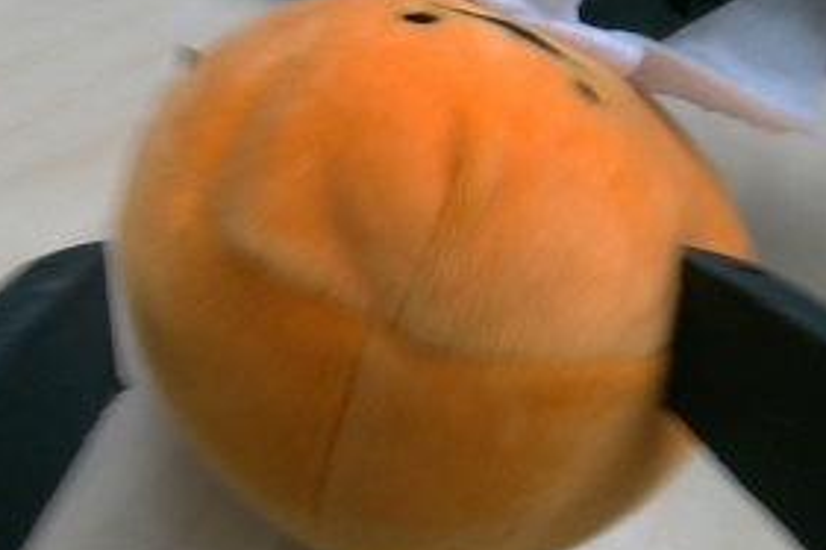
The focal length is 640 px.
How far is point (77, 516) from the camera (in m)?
0.137
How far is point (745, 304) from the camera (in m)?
0.073
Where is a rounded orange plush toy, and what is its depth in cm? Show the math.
Position in the image: (415, 210)
Edge pixels: (136, 172), (662, 385)
Size in pixels = √((662 − 136)² + (385 − 172)²) = 567 px
Real size ≈ 7.6 cm
Distance from the camera = focal length × real size ÷ size in pixels = 640 × 7.6 ÷ 567 = 8.6 cm
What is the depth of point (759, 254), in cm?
24.0
